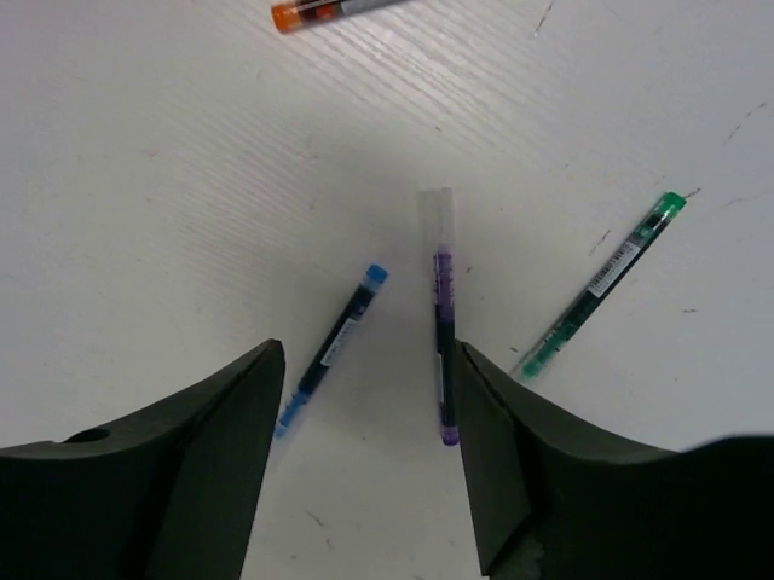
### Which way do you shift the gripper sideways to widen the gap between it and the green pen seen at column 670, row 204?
left

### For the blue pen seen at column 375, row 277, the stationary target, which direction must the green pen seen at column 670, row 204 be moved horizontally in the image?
left

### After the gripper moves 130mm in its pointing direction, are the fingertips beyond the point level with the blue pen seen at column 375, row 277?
Yes

